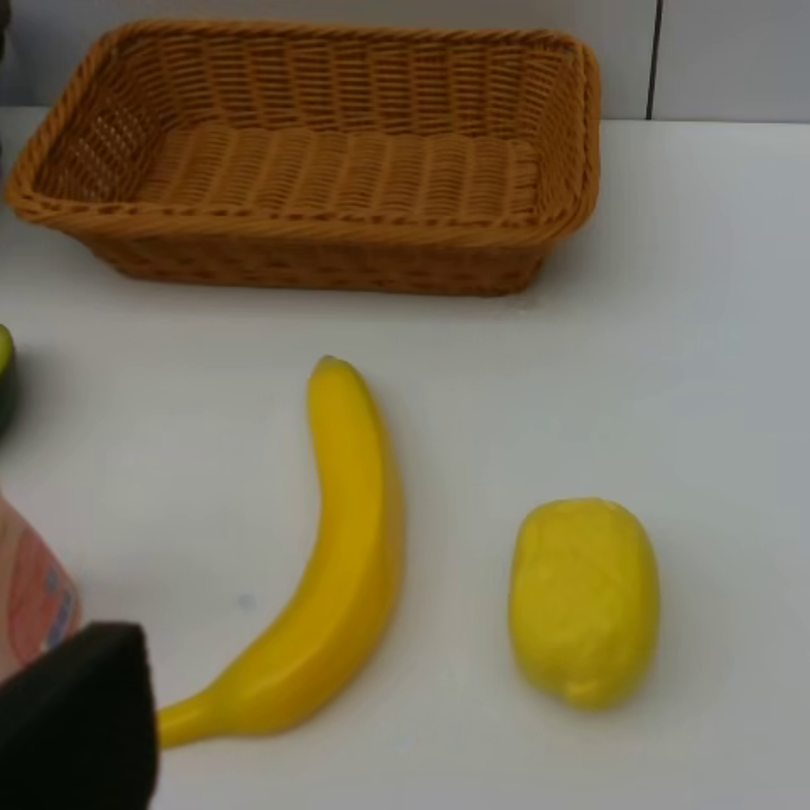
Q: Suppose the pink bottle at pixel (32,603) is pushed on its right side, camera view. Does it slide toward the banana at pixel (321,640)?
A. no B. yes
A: A
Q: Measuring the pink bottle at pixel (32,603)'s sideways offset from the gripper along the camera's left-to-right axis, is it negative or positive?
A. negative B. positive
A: A
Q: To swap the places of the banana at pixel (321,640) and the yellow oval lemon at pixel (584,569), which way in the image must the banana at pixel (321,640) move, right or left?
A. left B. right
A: B
